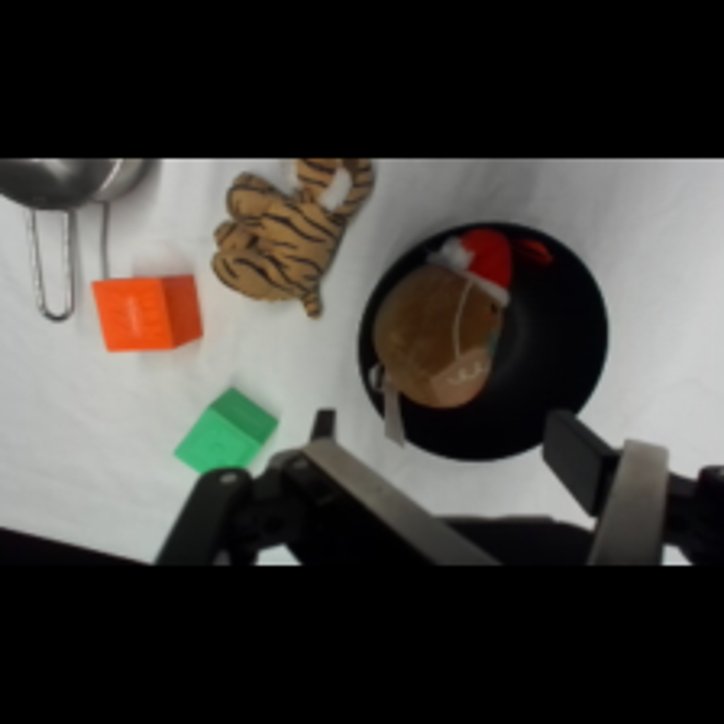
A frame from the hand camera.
The point at (x=111, y=509) is how far from the camera in m? Tell me briefly.
Answer:
Approximately 0.402 meters.
Tell me how far into the scene the point at (x=525, y=260) sits, measured from the camera. Use m. Answer in a sentence.
Answer:
It's 0.294 meters away.
Give me the range from the camera to the point at (x=214, y=402). Use m. Answer in a sentence.
Answer:
I'd estimate 0.324 meters.
How long would a straight line from the point at (x=121, y=363) to the point at (x=85, y=405) be in m? Answer in a sentence.
Answer:
I get 0.060 meters.
Of the point at (x=85, y=405) and the point at (x=105, y=282), is the latter farther from the camera?
Answer:
Nope.
Where along the depth axis is the point at (x=218, y=192), counting from the camera in m? Answer in a sentence.
Answer:
Its depth is about 0.319 meters.
